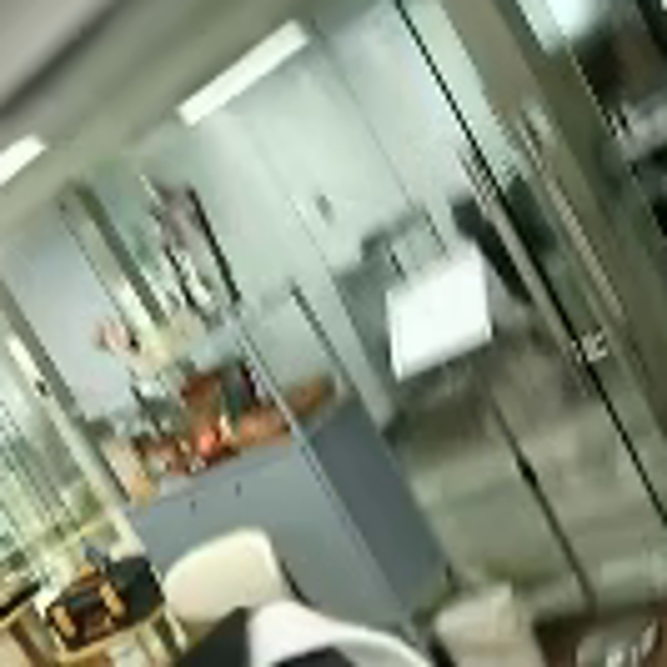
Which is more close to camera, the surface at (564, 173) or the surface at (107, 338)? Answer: the surface at (564, 173)
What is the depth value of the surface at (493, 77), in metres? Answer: ~2.49 meters
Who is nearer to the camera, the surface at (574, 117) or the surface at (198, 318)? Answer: the surface at (574, 117)
